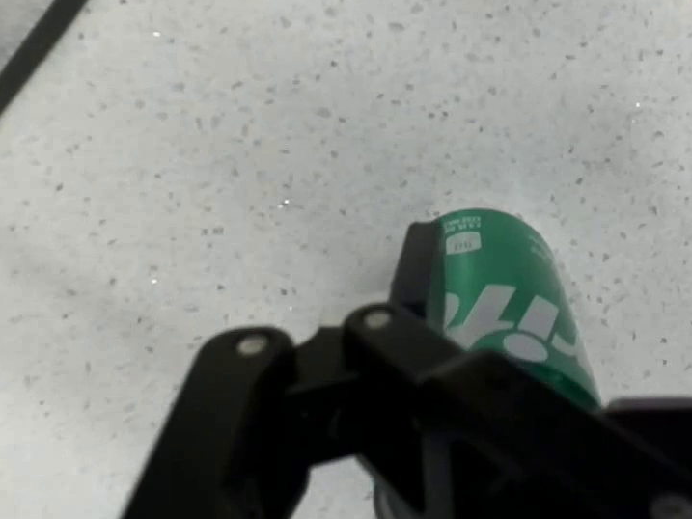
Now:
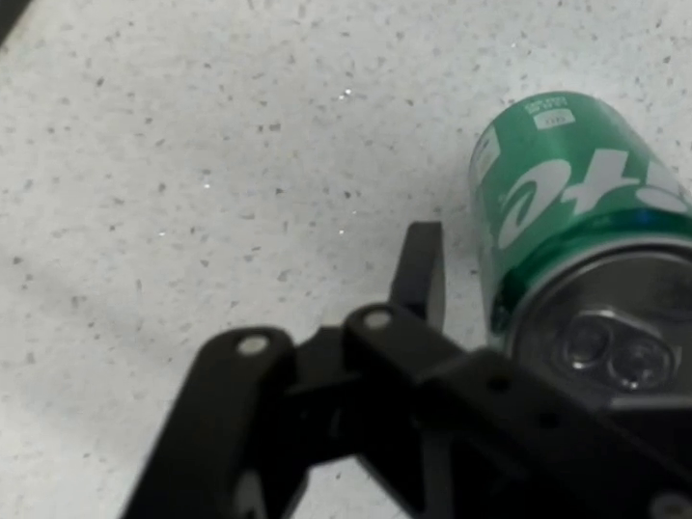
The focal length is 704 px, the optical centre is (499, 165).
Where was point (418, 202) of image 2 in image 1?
[348, 299]
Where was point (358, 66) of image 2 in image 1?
[296, 179]
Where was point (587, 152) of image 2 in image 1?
[478, 289]
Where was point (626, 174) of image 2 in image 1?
[504, 316]
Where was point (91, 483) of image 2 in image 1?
out of view
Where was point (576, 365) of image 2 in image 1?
hidden
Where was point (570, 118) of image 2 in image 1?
[477, 244]
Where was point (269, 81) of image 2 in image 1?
[214, 190]
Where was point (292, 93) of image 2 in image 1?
[235, 201]
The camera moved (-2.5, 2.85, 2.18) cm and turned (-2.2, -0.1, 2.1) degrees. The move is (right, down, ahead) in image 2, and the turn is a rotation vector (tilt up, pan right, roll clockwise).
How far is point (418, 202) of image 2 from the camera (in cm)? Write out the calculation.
Match in image 1: (348, 299)
Lens distortion: small
With the camera's turn undone = (348, 299) rotated by (2.2, 0.1, -2.1) degrees = (355, 277)
Disparity in y = 277 - 202 = 75 px
Pixels from centre = 277 - 165 = 112 px
Depth = (focal length * move down - pixels from centre * move ahead) / disparity = (704 * 2.85 - 112 * 2.18) / 75 = (2006.4 - 244.16) / 75 = 1762.24 / 75 = 23.5 cm
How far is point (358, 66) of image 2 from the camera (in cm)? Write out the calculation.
Match in image 1: (296, 179)
Lens distortion: small
With the camera's turn undone = (296, 179) rotated by (2.2, 0.1, -2.1) degrees = (298, 159)
Disparity in y = 159 - 66 = 93 px
Pixels from centre = 159 - 165 = -6 px
Depth = (focal length * move down - pixels from centre * move ahead) / disparity = (704 * 2.85 - (-6) * 2.18) / 93 = (2006.4 - (-13.08)) / 93 = 2019.48 / 93 = 21.7 cm
